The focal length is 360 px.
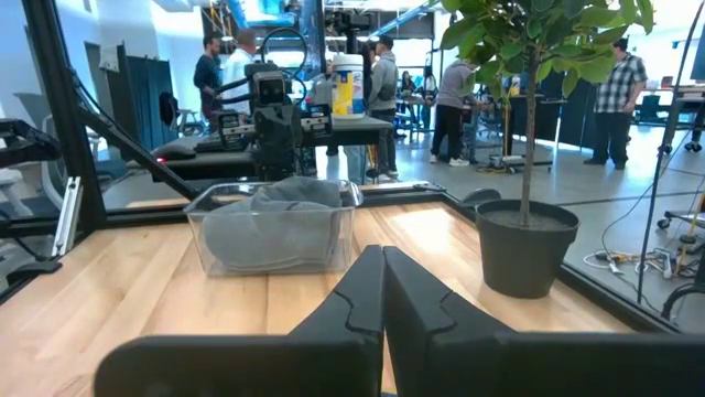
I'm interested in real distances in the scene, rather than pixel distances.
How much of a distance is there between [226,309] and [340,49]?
115.8 centimetres

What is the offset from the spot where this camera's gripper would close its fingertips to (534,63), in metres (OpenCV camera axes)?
(0.185, -0.163, 0.263)

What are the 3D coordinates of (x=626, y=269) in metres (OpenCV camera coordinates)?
(1.659, 0.409, 2.112)

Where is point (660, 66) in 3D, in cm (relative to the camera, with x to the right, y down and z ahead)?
(397.9, -171.6, 451.2)

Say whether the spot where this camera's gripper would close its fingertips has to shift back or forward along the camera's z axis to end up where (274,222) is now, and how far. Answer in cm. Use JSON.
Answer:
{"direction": "forward", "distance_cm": 36.8}

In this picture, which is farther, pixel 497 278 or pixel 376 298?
pixel 497 278

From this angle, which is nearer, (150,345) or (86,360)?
(150,345)

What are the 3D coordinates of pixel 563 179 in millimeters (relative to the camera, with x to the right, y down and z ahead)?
(2453, -251, 4051)

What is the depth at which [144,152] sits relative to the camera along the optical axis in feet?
2.280

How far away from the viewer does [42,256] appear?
589 millimetres

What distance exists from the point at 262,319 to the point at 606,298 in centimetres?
40.3

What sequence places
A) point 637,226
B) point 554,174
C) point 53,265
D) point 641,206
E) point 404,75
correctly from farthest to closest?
1. point 404,75
2. point 554,174
3. point 641,206
4. point 637,226
5. point 53,265

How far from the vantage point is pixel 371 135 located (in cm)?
111.4

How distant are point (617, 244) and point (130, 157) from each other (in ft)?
9.509

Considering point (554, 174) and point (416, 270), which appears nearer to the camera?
point (416, 270)

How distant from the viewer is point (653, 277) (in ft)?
6.663

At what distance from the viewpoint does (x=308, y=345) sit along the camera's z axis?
0.034 meters

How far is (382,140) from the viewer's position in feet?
3.730

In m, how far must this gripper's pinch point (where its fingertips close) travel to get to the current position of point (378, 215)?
0.633

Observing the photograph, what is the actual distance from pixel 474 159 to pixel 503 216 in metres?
4.298

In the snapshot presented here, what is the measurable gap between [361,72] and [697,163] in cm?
549.7

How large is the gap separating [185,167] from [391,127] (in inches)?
24.53

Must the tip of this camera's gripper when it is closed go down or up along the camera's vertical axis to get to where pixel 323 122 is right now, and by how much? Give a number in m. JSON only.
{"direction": "up", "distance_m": 0.155}

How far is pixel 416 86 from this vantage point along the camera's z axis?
5.092 metres

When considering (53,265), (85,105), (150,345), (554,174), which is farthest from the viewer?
(554,174)

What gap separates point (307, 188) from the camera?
553mm

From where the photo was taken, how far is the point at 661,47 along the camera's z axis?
175.31 inches
